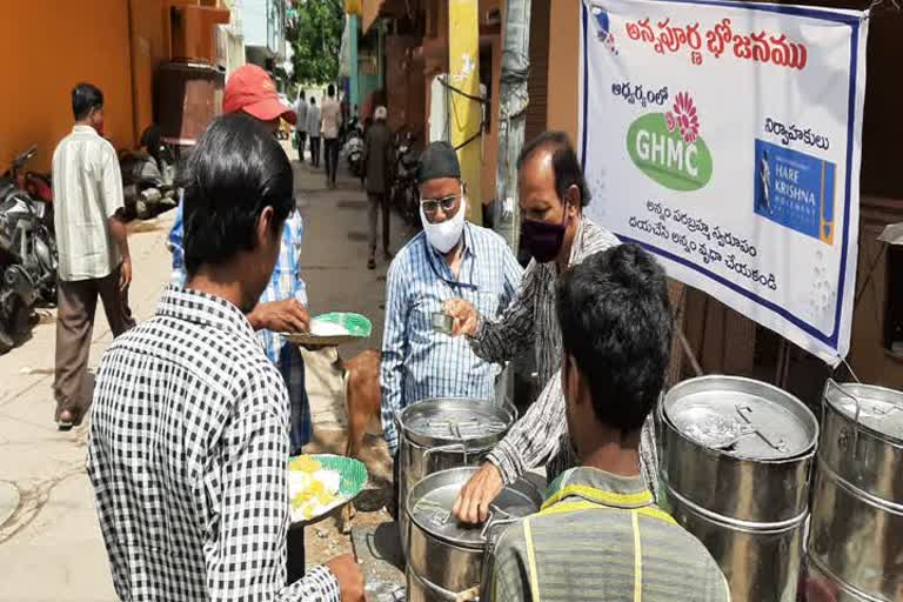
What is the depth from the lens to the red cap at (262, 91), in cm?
301.2
